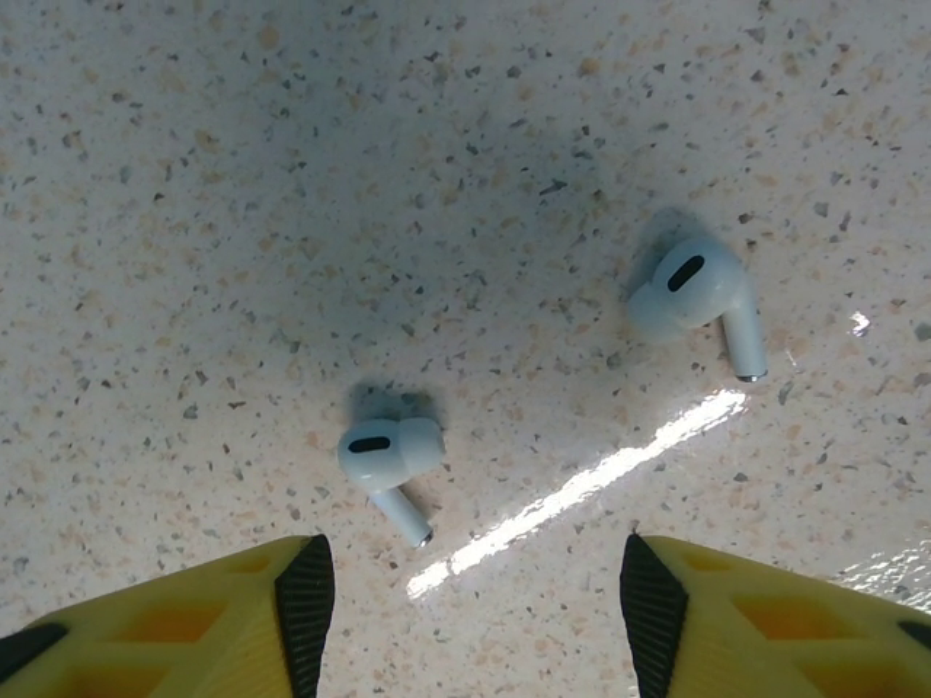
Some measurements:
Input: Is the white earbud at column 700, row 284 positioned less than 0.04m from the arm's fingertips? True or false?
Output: false
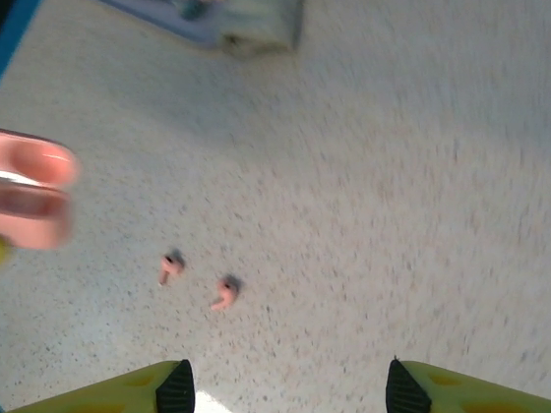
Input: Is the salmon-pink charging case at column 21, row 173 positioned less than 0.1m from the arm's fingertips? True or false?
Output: false
